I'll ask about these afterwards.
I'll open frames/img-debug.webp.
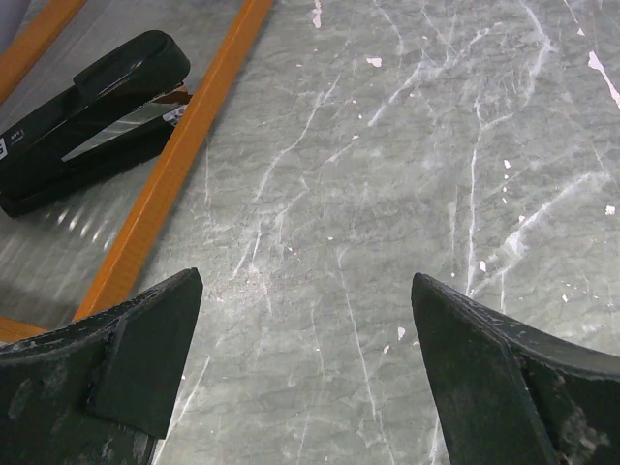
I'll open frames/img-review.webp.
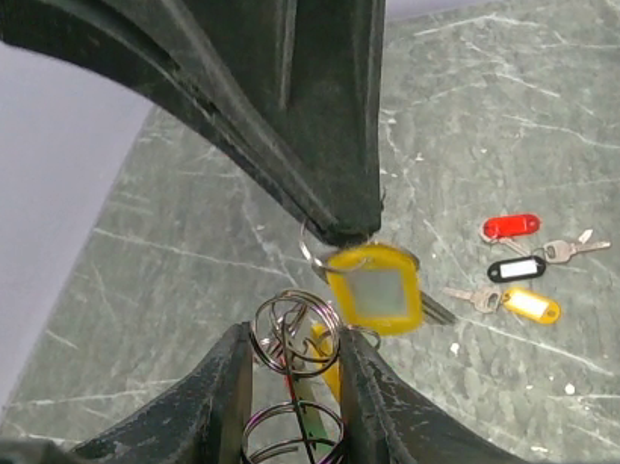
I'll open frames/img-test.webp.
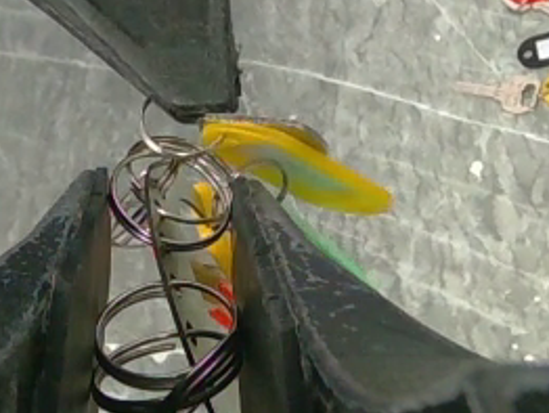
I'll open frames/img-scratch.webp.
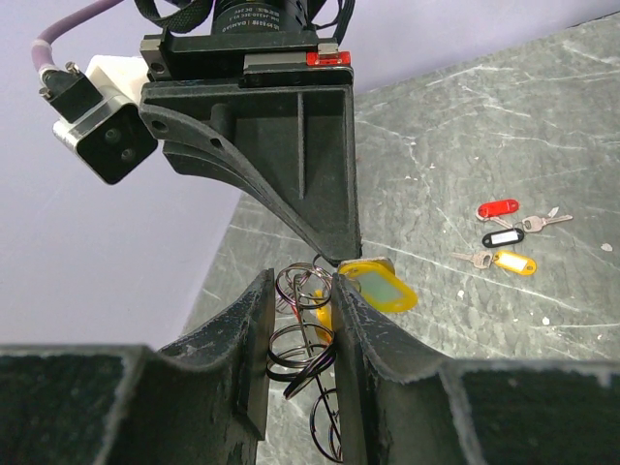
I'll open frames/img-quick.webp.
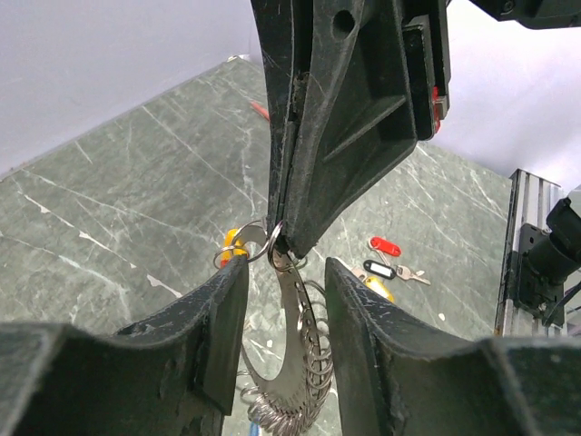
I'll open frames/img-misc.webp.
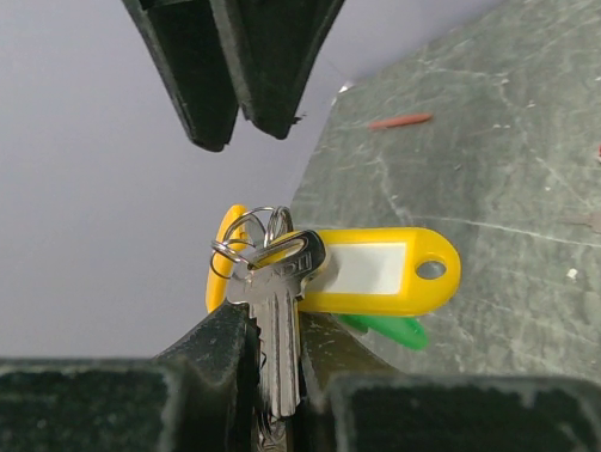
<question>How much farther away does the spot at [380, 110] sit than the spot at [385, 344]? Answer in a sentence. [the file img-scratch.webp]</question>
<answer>The spot at [380, 110] sits 26.9 inches further back.</answer>
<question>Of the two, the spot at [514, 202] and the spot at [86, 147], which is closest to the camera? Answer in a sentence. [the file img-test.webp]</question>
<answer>The spot at [514, 202] is nearer.</answer>
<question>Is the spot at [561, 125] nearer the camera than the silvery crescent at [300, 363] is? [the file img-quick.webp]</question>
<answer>No.</answer>
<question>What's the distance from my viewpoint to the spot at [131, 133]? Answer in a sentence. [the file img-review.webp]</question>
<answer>The camera is 34.7 inches from the spot at [131, 133].</answer>
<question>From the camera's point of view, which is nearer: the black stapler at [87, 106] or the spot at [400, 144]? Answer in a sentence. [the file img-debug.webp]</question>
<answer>The black stapler at [87, 106] is closer.</answer>
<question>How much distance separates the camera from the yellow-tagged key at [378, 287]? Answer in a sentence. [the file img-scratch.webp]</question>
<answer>That's 6.2 inches.</answer>
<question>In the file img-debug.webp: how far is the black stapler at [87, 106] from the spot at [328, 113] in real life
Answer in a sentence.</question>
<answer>The distance is about 6.4 inches.</answer>
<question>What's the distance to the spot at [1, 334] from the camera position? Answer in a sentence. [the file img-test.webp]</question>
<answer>It's 3.1 inches away.</answer>
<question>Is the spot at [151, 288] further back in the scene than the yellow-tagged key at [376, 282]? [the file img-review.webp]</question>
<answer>Yes.</answer>
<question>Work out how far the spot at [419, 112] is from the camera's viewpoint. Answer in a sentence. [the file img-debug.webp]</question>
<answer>I'd estimate 11.4 inches.</answer>
